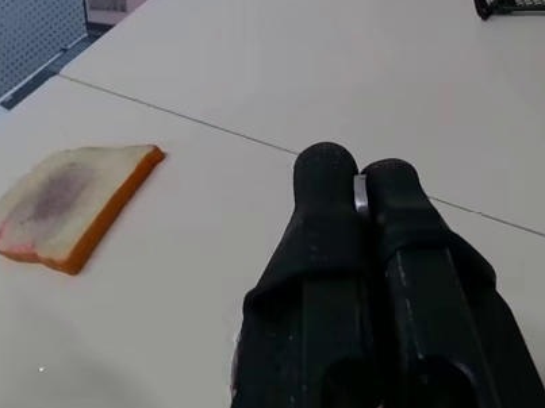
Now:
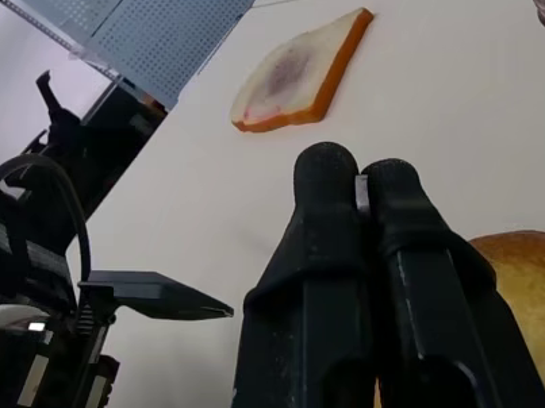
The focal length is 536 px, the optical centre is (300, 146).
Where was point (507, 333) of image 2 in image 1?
on the gripper
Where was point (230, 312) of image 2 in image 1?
out of view
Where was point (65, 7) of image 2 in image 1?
out of view
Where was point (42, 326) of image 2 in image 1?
out of view
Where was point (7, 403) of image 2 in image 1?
out of view
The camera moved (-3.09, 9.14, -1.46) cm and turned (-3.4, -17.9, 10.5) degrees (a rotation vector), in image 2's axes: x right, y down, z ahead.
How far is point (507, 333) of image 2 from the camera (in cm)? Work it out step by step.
Match in image 1: it moves with the camera, so can't triangulate
Depth ≈ 6.4 cm
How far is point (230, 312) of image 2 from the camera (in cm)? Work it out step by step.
Match in image 1: out of view, so can't triangulate
Depth ≈ 21.1 cm
